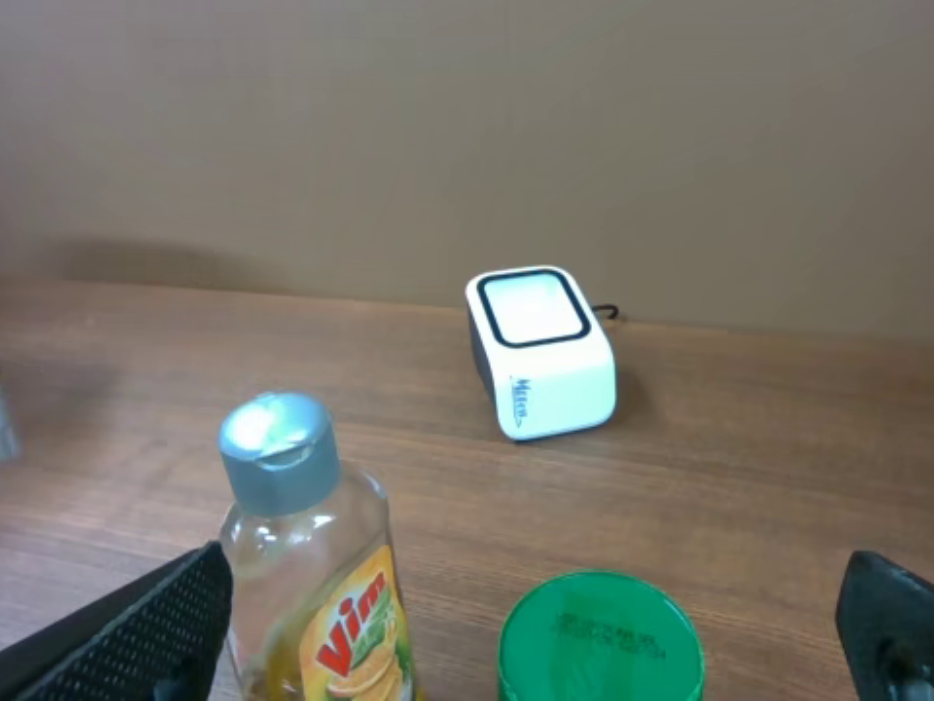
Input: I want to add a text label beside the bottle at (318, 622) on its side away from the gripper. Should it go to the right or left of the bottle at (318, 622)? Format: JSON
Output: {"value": "left"}
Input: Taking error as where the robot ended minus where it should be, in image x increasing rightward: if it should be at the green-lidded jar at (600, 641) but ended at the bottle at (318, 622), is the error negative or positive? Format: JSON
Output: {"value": "negative"}
